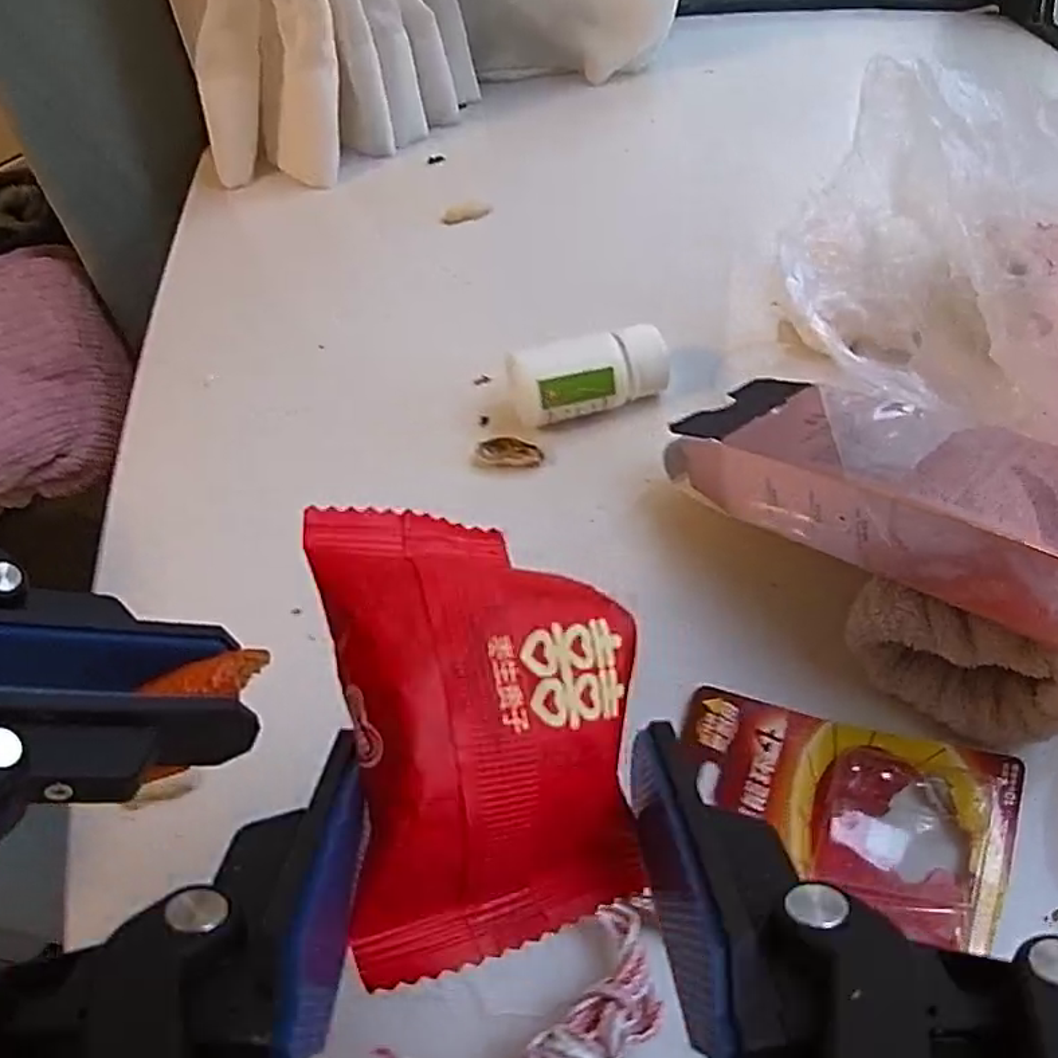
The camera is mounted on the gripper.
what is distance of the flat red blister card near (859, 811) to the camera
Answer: Maybe 228 millimeters.
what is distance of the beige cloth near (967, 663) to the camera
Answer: Maybe 214 millimeters.
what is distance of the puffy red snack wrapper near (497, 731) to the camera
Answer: Maybe 102 millimeters.
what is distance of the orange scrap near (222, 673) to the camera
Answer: Maybe 148 millimeters.
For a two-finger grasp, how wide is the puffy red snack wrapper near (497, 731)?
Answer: Around 35 millimeters, I'd say.
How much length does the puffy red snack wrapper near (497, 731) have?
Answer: close to 60 millimeters
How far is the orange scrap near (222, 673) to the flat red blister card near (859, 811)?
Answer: It comes to 190 millimeters.
